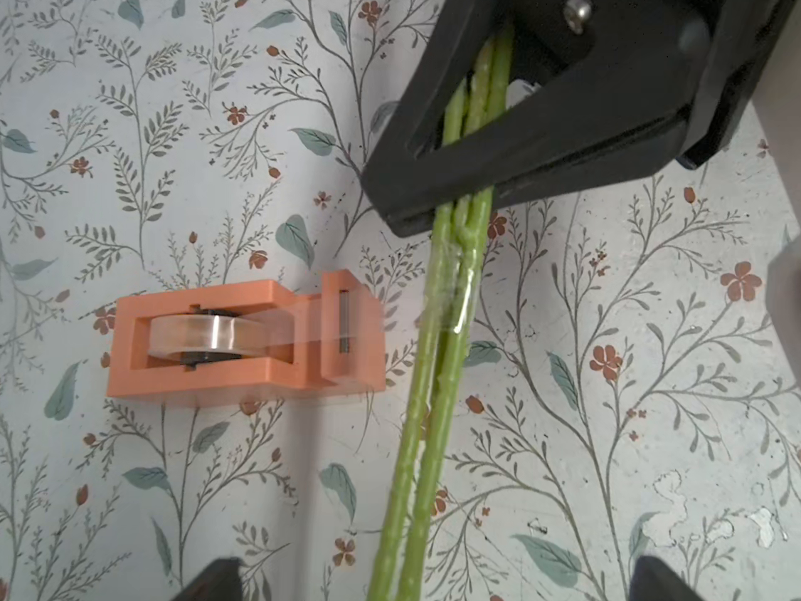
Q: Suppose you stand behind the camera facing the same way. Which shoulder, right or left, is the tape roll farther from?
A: Right
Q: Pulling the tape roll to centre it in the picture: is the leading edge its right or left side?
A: Right
